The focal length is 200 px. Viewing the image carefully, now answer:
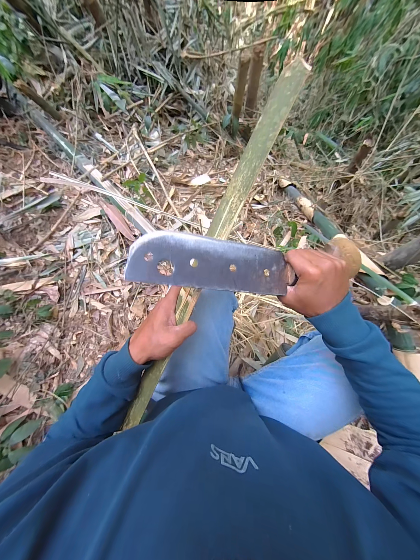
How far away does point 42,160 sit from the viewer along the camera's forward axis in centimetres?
109.2

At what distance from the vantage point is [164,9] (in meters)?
1.303

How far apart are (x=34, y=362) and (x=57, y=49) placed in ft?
5.682

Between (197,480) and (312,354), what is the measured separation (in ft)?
1.018

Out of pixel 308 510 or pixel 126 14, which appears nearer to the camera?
pixel 308 510

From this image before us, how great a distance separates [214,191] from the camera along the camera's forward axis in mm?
1218

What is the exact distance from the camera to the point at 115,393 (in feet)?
0.943

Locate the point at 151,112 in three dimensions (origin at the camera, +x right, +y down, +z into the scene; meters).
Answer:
(-0.370, -1.069, 1.246)

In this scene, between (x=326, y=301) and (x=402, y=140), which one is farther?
(x=402, y=140)

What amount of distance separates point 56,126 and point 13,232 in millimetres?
722

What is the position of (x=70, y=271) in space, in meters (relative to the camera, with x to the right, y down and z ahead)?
(-0.642, -0.038, 0.897)

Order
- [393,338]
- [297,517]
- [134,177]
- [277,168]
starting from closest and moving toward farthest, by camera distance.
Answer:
[297,517]
[393,338]
[134,177]
[277,168]

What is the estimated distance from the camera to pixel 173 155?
1273 mm

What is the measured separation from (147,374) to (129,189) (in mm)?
1036

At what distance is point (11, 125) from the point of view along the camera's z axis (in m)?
1.174

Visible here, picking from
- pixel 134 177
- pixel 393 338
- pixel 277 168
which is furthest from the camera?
pixel 277 168

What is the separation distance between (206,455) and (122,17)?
2.129 m

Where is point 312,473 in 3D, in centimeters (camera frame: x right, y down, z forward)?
(12.2, 23.0, 23.2)

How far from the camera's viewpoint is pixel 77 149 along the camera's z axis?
1053 mm

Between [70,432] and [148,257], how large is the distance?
0.287 m

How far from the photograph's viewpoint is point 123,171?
3.590ft

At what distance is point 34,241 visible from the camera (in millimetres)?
926

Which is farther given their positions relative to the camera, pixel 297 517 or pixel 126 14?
pixel 126 14
